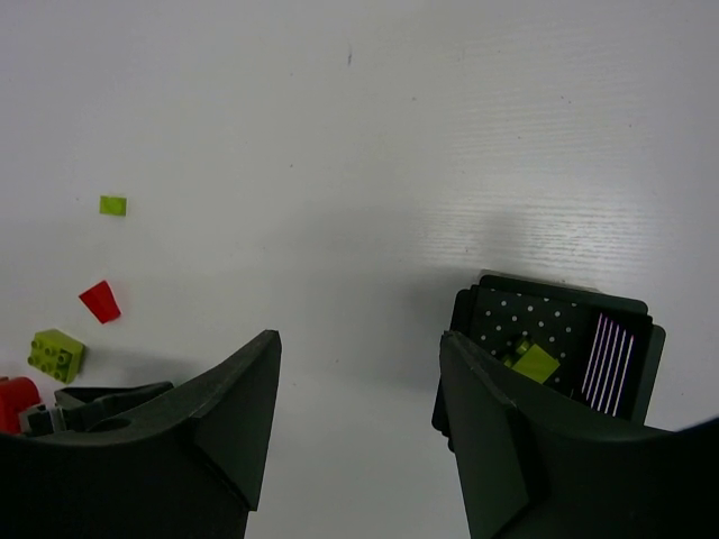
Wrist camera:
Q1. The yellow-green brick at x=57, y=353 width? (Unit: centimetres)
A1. 5

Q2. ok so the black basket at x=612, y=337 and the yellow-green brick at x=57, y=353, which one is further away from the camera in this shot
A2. yellow-green brick

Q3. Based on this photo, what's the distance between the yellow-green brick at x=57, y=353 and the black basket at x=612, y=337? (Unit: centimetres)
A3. 44

